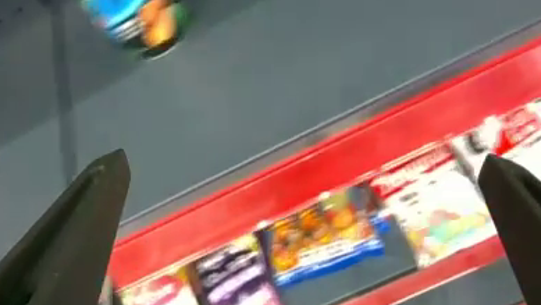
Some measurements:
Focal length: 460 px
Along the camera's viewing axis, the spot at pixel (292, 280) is 65 cm out.
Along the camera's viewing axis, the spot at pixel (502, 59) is 28 cm out.
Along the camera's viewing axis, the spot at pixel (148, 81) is 38 cm out.
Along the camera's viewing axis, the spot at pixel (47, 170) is 37 cm out.
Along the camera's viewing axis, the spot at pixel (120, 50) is 41 cm out.
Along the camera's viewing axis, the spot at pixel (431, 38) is 30 cm out.
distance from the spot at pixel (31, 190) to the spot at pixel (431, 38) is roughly 32 cm
